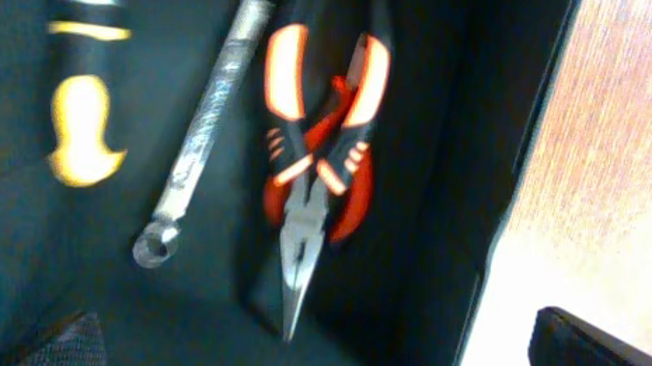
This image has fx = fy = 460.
Operator: Distance of the surface at (355, 135) from the lens? I need it in cm. Number only.
Robot: 19
Operator: Distance of the surface at (647, 39) from the lens? I need it in cm. Number only.
Robot: 21
Operator: Distance of the surface at (300, 244) from the lens? I need it in cm. Number only.
Robot: 21
Operator: Distance of the surface at (523, 236) from the lens? I need it in cm. Number only.
Robot: 25
Operator: Distance of the surface at (152, 157) from the lens? I need it in cm. Number only.
Robot: 22
Operator: Distance of the surface at (154, 103) from the lens? I need it in cm. Number only.
Robot: 21
Operator: The surface at (206, 41): less than 11 centimeters from camera? (Y/N)
Robot: N
Operator: How far is the surface at (300, 244) located from the surface at (206, 41)? I need it in cm. Number only.
Robot: 10
